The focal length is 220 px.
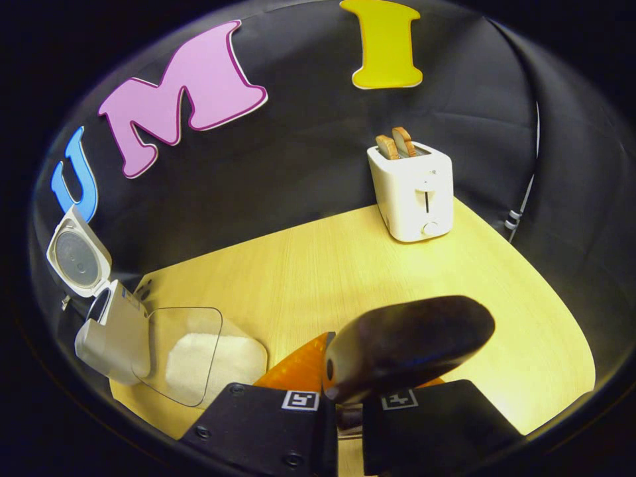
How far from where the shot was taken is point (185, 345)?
28.3cm

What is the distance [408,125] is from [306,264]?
0.41 meters

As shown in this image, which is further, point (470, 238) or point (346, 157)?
point (346, 157)

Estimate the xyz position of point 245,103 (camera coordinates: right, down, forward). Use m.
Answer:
(-0.135, -0.267, 0.286)

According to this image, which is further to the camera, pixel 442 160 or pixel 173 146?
pixel 173 146

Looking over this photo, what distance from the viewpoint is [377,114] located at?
1.175 ft

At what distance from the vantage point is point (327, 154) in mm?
411

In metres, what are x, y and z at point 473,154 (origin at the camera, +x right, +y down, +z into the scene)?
(0.370, -0.240, 0.378)

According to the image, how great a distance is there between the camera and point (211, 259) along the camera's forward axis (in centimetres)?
56.2

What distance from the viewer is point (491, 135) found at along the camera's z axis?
322 millimetres

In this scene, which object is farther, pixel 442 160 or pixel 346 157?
pixel 346 157

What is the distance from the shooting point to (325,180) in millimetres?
460

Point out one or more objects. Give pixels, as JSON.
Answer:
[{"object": "wooden spoon", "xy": [409, 344]}]

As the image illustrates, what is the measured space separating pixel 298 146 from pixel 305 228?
0.23 m

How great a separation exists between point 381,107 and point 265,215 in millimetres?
385

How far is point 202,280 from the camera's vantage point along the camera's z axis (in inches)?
19.35

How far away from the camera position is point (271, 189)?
0.46 metres

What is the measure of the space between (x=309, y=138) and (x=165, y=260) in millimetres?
607
